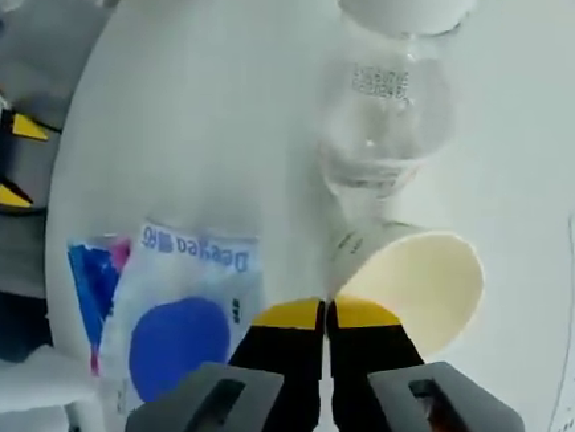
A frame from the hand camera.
(1) As seen in the photo, which lies farther from the camera: the spot at 451,4 or the paper cup at 424,285? Reply in plain English.
Solution: Looks like the paper cup at 424,285.
(2) As seen in the photo, which lies farther from the camera: the spot at 298,259 or the spot at 98,62? Reply in plain English.
Solution: Looks like the spot at 98,62.
(3) As seen in the photo, which lies farther from the camera: the spot at 239,273 or the spot at 192,178? Reply in plain English.
Solution: Looks like the spot at 192,178.
